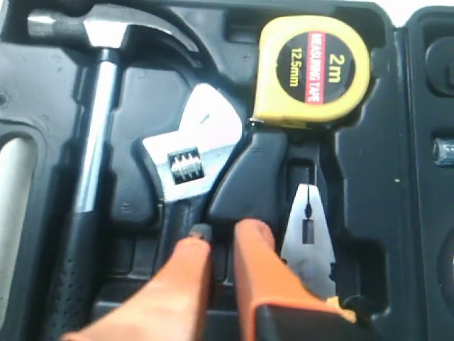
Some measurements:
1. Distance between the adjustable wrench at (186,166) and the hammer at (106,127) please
Looks like 4.3 cm.
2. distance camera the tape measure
It's 17.2 cm away.
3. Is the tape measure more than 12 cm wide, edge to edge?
No
